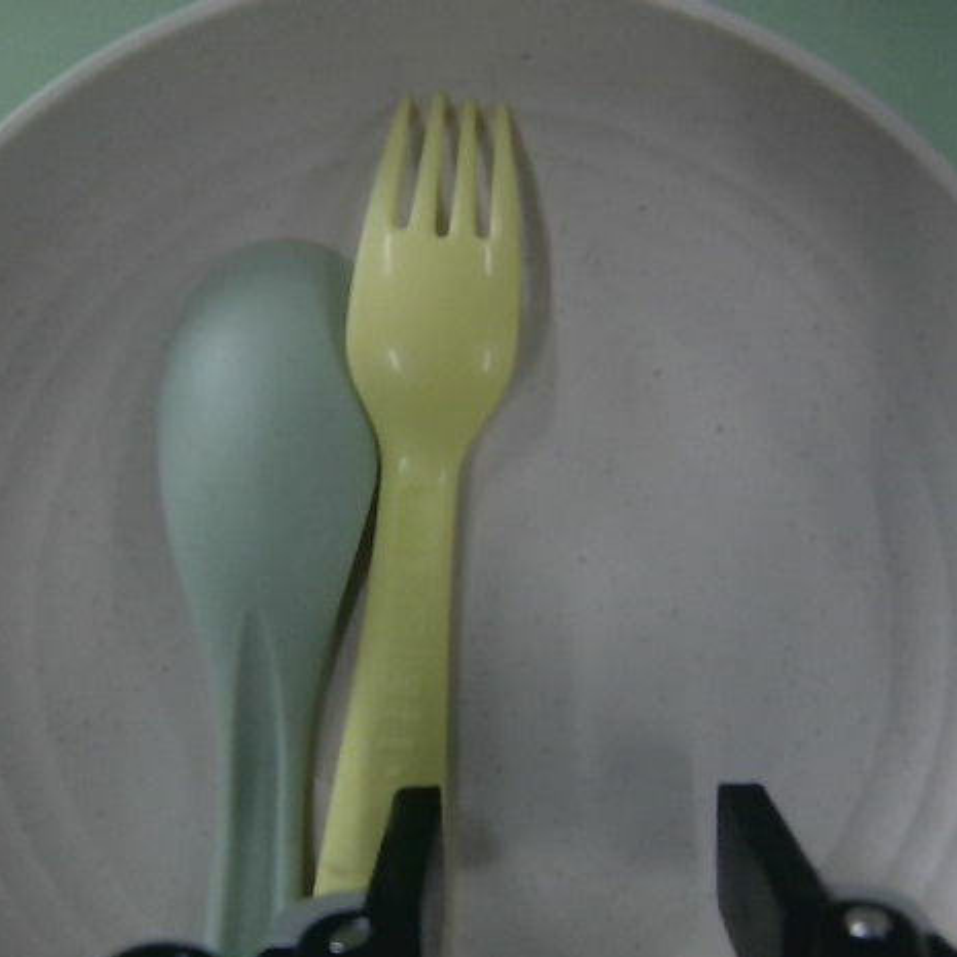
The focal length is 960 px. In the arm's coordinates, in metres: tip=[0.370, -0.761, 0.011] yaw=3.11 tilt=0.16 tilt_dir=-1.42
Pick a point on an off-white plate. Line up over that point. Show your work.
Off-white plate: at (799, 536)
Where the gripper would land: (579, 839)
Error right in the picture ≈ 0.037 m
Error up in the picture ≈ 0.050 m
Picture right, in the arm's axes = (cos(yaw), sin(yaw)) = (cos(3.11), sin(3.11)) = (-1.000, 0.032)
Picture up, in the arm's axes = (-sin(yaw), cos(yaw)) = (-0.032, -1.000)
Move = error right * picture right + error up * picture up = 0.037 * (-1.000, 0.032) + 0.050 * (-0.032, -1.000) = (-0.039, -0.049) m
Target = tip + move = (0.370, -0.761) + (-0.039, -0.049) = (0.331, -0.810) m
Length of the move = sqrt((-0.039)^2 + (-0.049)^2) = 0.063 m
Lined up before the move (within 0.02 m)? 0.063 >= 0.02, so no
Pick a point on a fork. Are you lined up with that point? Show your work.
Fork: at (437, 287)
Where the gripper would land: (579, 839)
Error right in the picture ≈ -0.021 m
Error up in the picture ≈ 0.090 m
Picture right, in the arm's axes = (cos(yaw), sin(yaw)) = (cos(3.11), sin(3.11)) = (-1.000, 0.032)
Picture up, in the arm's axes = (-sin(yaw), cos(yaw)) = (-0.032, -1.000)
Move = error right * picture right + error up * picture up = -0.021 * (-1.000, 0.032) + 0.090 * (-0.032, -1.000) = (0.018, -0.091) m
Target = tip + move = (0.370, -0.761) + (0.018, -0.091) = (0.388, -0.852) m
Length of the move = sqrt(0.018^2 + (-0.091)^2) = 0.093 m
Lined up (within 0.02 m)? 0.093 >= 0.02, so no
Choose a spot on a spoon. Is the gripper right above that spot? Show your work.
Spoon: at (264, 437)
Where the gripper would land: (579, 839)
Error right in the picture ≈ -0.051 m
Error up in the picture ≈ 0.068 m
Picture right, in the arm's axes = (cos(yaw), sin(yaw)) = (cos(3.11), sin(3.11)) = (-1.000, 0.032)
Picture up, in the arm's axes = (-sin(yaw), cos(yaw)) = (-0.032, -1.000)
Move = error right * picture right + error up * picture up = -0.051 * (-1.000, 0.032) + 0.068 * (-0.032, -1.000) = (0.049, -0.070) m
Target = tip + move = (0.370, -0.761) + (0.049, -0.070) = (0.419, -0.831) m
Length of the move = sqrt(0.049^2 + (-0.070)^2) = 0.085 m
Lined up (within 0.02 m)? 0.085 >= 0.02, so no
